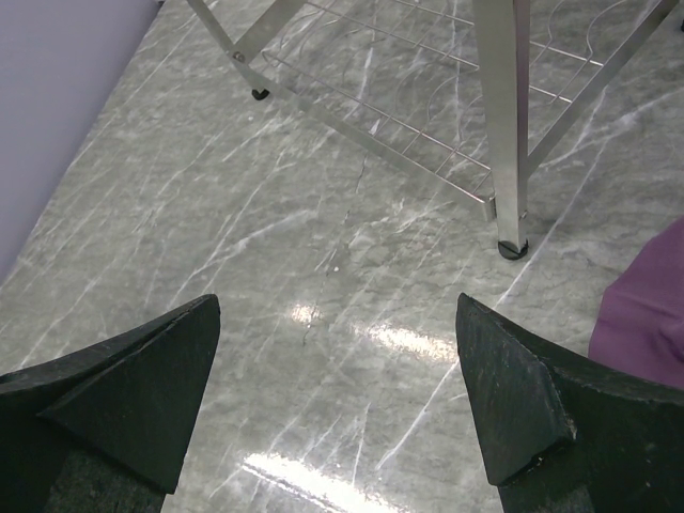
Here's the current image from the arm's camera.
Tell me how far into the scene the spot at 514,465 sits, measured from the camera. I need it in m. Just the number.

0.092

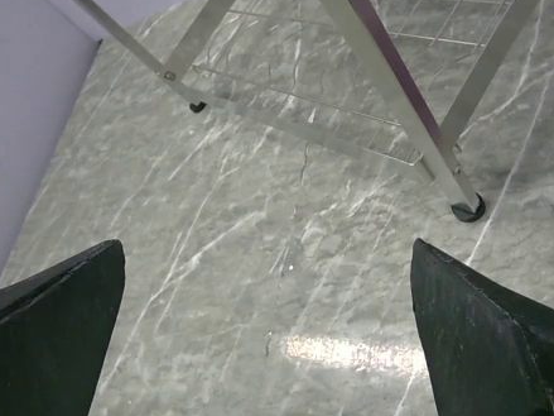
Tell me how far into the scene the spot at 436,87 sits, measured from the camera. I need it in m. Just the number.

0.438

